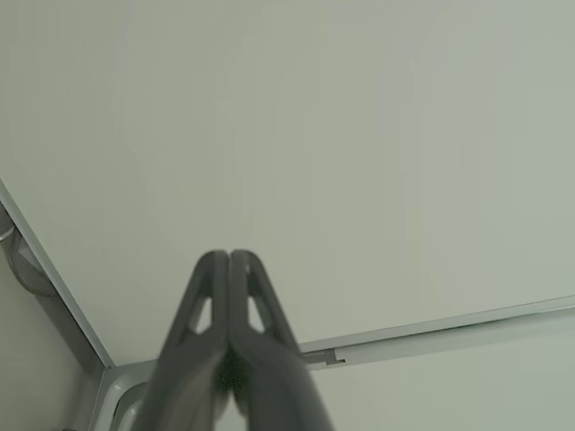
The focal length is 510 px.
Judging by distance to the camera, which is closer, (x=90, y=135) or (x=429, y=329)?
(x=90, y=135)

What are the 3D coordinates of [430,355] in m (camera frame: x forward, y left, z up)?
(0.942, -0.259, -0.255)

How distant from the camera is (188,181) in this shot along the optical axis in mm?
750

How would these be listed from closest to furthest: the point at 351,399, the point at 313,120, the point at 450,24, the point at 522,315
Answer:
the point at 450,24 < the point at 313,120 < the point at 522,315 < the point at 351,399

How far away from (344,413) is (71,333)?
1.857 feet

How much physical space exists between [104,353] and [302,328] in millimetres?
383

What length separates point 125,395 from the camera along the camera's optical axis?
0.967m

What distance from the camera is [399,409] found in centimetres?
101.7

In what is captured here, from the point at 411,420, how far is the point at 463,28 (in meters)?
0.747

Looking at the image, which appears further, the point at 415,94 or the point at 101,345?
the point at 101,345

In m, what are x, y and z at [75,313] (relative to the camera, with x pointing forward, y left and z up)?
(0.879, 0.381, -0.177)

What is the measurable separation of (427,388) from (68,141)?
778 millimetres

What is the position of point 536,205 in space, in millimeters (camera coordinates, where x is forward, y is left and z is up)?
(786, -368, 14)

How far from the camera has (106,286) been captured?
2.793ft

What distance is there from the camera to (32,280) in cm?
88.3

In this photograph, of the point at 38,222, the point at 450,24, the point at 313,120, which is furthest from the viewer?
the point at 38,222

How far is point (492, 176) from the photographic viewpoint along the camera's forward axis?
0.761 metres

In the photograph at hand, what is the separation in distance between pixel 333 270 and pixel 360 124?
25.3cm

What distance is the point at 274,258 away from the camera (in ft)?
2.694

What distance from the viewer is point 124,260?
82.4 centimetres

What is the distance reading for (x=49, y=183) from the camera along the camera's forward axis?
2.436ft

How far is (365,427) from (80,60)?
865 mm

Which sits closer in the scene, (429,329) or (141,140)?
(141,140)
